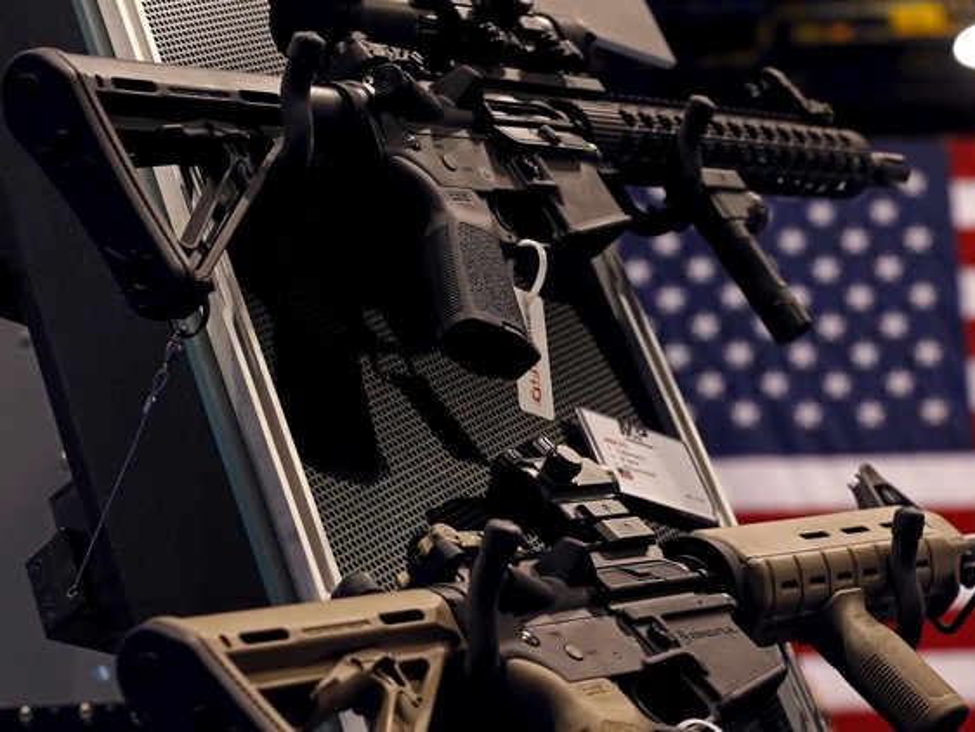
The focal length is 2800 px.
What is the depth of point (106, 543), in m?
1.586
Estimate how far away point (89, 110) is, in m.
1.424
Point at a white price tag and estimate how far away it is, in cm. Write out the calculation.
Position in the image: (647, 464)
Endpoints: (578, 415), (717, 514)
Apparent span = sqrt((717 - 578)^2 + (514 - 415)^2) = 171 px
Real span: about 11.0 cm
Depth = focal length * real span / apparent span = 2800 * 11.0 / 171 = 180.1 cm
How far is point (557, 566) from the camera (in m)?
1.503
